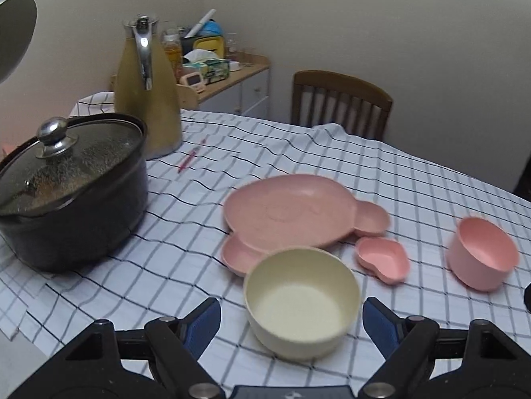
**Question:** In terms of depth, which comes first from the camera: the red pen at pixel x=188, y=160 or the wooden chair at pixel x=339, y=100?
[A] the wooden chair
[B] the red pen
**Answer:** [B] the red pen

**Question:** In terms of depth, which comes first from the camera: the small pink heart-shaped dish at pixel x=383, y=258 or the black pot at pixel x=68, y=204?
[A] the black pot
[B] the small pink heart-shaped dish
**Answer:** [A] the black pot

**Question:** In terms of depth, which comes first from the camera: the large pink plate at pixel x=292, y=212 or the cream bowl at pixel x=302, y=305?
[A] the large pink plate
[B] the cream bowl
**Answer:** [B] the cream bowl

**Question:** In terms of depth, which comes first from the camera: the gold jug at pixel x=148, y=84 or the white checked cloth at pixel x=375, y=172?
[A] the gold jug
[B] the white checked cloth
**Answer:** [A] the gold jug

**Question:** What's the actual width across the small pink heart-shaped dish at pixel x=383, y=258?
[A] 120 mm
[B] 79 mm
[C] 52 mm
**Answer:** [B] 79 mm

